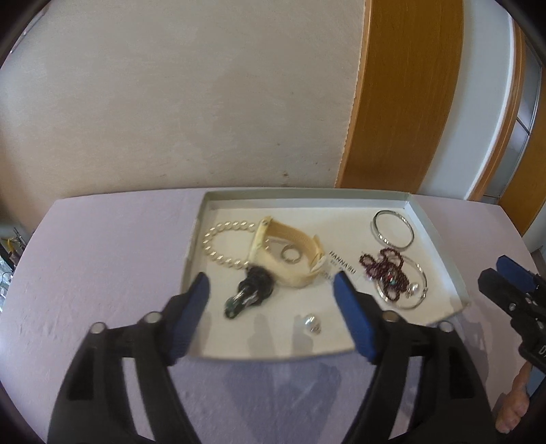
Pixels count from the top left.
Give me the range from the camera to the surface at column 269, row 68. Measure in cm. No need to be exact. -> About 20 centimetres.
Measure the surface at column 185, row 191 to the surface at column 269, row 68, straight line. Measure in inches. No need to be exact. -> About 8 inches.
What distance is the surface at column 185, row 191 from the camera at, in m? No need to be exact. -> About 0.29 metres.
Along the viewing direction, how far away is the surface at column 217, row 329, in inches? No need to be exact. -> About 6 inches.
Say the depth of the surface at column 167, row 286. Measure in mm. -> About 188 millimetres.
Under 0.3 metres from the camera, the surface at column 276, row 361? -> Yes.
